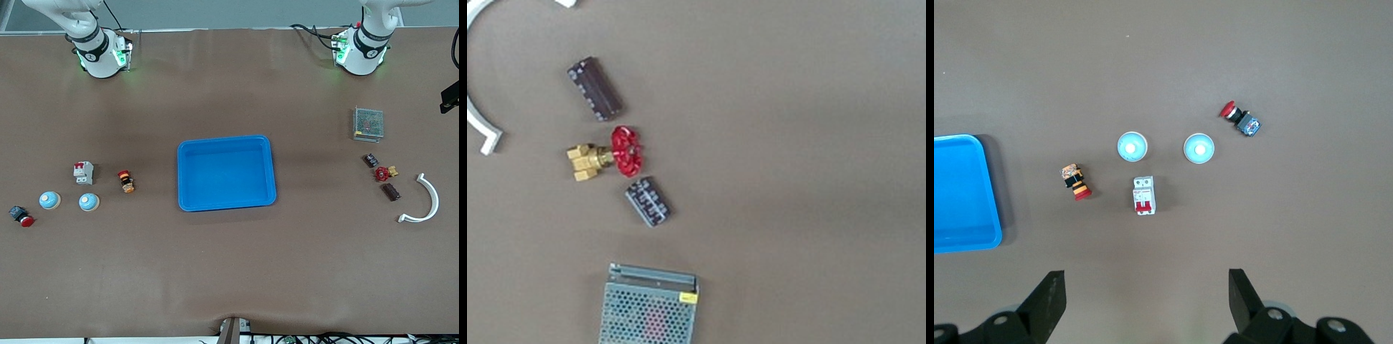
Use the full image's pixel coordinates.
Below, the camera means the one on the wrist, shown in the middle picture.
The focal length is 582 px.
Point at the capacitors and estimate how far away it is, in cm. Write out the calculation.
Location: (593, 90)
Edges: (580, 62), (616, 119)
Apparent size = sqrt((616 - 580)^2 + (119 - 62)^2) = 67 px
True size: about 6.7 cm
Distance = focal length * true size / apparent size = 582 * 6.7 / 67 = 58.2 cm
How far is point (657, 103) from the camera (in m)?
0.605
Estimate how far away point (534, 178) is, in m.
0.631
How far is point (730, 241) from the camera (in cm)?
63.8
